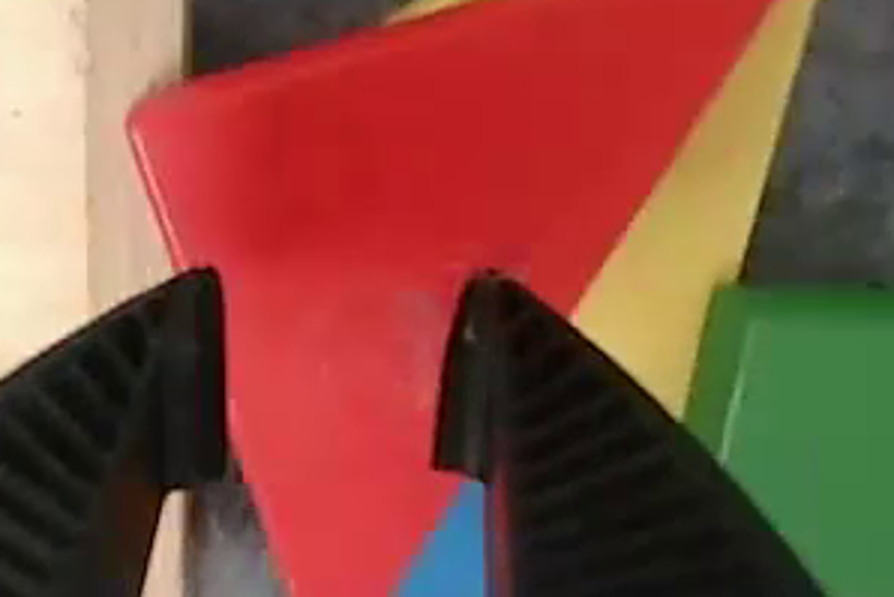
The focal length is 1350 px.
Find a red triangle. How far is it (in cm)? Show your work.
Location: (373, 166)
Opposite edges: (223, 73), (574, 299)
Size in pixels = √((574 − 223)² + (299 − 73)²) = 417 px
Actual size ≈ 4.4 cm
Distance = focal length × actual size / size in pixels = 1350 × 4.4 / 417 = 14.2 cm
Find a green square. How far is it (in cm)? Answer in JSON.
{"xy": [862, 406], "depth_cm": 14.5}
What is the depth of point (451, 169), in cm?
13.7
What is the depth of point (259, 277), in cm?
13.9
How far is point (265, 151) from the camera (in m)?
0.136
